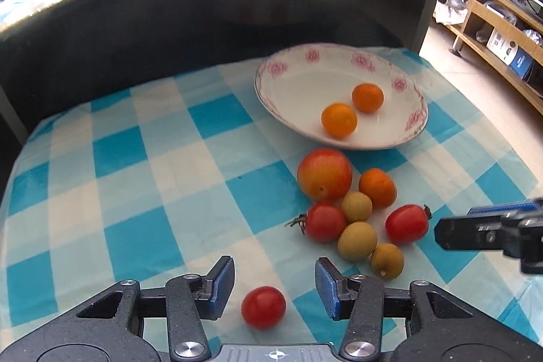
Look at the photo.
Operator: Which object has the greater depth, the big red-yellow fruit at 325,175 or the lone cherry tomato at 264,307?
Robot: big red-yellow fruit
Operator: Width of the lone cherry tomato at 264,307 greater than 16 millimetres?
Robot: yes
